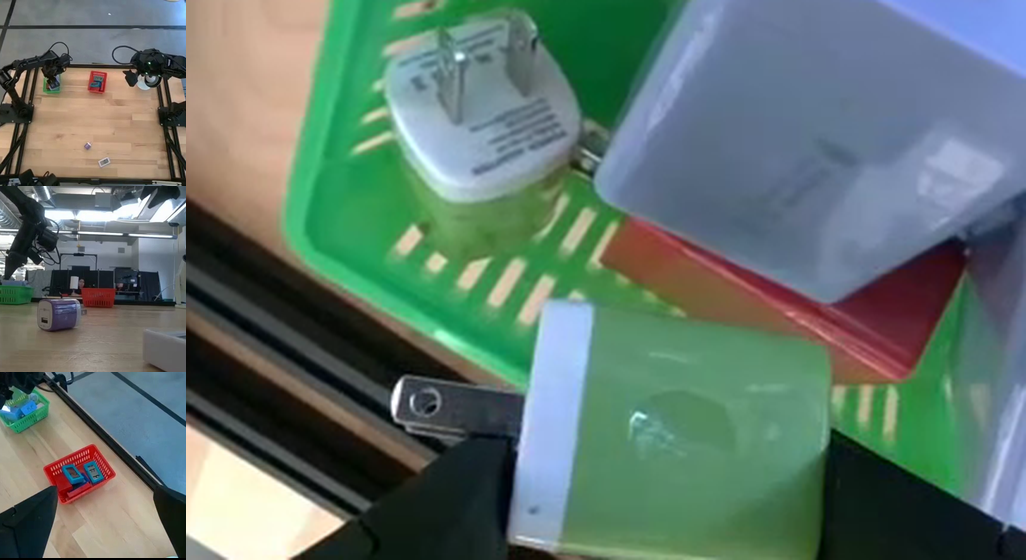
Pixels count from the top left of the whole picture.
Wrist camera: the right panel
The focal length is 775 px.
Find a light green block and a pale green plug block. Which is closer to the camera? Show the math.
Light green block: pixel (674, 456), depth ~ 9.4 cm
Pale green plug block: pixel (478, 127), depth ~ 12.9 cm
Depths: 9.4 < 12.9
Answer: light green block
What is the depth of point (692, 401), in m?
0.096
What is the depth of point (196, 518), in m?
0.338
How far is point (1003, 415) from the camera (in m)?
0.102
